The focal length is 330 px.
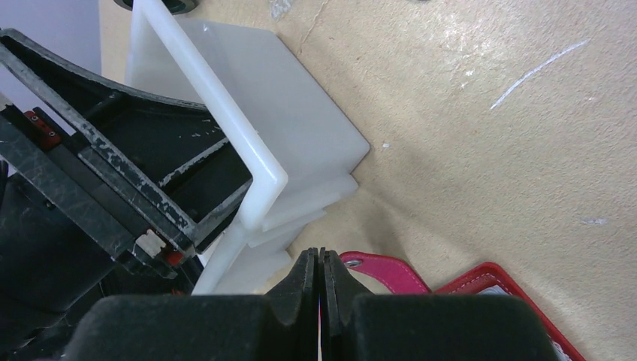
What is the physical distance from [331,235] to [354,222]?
0.023 m

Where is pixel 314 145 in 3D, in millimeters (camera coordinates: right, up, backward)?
(-5, 18, -152)

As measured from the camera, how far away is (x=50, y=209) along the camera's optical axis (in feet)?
0.408

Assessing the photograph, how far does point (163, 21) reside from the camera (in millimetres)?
132

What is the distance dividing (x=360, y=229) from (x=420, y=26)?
0.364ft

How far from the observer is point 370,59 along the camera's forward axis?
166mm

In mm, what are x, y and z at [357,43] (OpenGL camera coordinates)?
(18, 73, -169)

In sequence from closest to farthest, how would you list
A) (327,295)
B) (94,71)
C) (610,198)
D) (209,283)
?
(327,295), (610,198), (209,283), (94,71)

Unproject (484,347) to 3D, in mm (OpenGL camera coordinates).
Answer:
(15, -15, -31)

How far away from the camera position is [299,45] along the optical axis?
0.642 feet

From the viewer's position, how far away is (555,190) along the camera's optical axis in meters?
0.124

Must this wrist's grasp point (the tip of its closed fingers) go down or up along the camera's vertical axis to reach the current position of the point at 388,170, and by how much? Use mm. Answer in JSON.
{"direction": "up", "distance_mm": 43}

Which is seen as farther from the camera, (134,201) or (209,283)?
(209,283)

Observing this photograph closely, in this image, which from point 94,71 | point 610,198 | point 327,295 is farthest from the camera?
point 94,71

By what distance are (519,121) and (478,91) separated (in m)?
0.020

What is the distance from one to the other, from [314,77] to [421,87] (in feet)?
0.225

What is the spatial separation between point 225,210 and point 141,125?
53 millimetres

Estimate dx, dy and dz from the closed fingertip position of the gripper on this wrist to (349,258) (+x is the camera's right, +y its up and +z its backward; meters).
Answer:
(0.015, -0.001, -0.017)

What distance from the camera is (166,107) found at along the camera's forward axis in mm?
140

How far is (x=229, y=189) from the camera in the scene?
0.459 feet

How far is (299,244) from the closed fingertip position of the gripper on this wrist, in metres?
0.092

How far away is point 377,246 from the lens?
0.617 ft

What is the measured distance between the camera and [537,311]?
0.447 feet

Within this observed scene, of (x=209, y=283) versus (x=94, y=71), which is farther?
(x=94, y=71)

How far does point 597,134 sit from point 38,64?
0.204 meters

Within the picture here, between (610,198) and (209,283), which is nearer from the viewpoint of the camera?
(610,198)

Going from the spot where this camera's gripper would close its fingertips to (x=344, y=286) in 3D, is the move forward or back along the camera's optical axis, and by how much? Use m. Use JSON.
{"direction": "back", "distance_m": 0.054}
